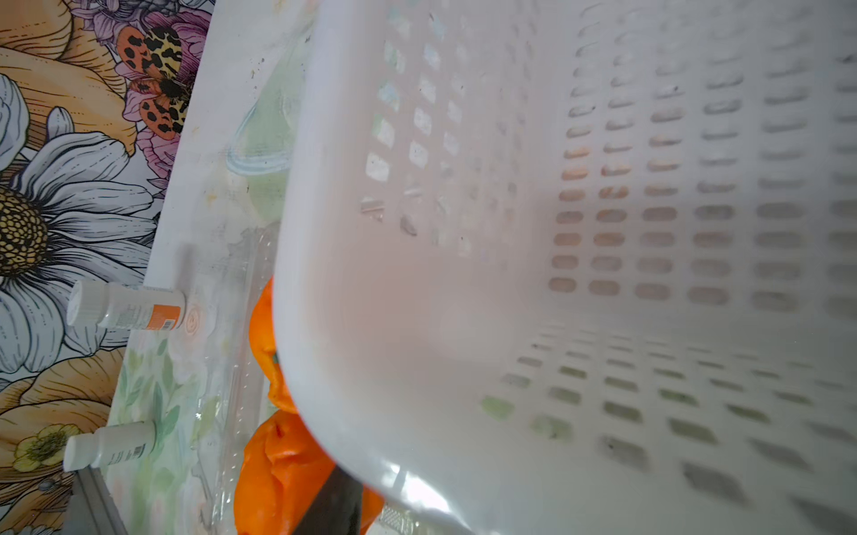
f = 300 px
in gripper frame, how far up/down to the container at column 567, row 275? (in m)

0.030 metres up

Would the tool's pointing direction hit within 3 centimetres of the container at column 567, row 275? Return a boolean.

false

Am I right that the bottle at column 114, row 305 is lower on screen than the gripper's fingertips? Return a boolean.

false

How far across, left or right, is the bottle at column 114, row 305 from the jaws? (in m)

0.292 metres left

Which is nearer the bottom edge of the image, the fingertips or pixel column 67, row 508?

pixel column 67, row 508

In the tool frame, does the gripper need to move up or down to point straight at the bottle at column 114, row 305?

down

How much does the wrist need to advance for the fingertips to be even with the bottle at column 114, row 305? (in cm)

17.8 centimetres

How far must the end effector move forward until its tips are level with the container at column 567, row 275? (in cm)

5.6 centimetres

